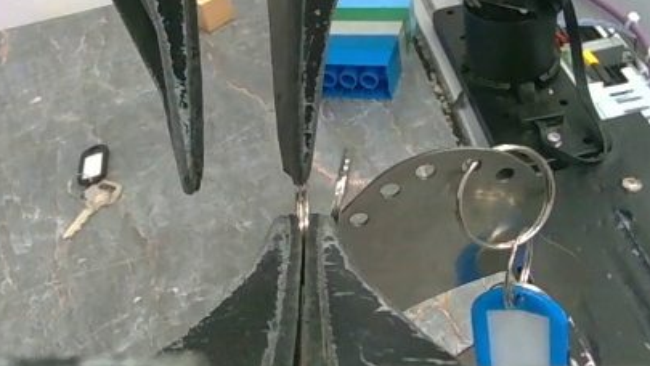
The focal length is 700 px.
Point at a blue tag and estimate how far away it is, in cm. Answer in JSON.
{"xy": [522, 329], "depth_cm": 16.8}
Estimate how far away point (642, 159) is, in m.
0.423
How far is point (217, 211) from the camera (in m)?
0.460
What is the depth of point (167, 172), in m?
0.500
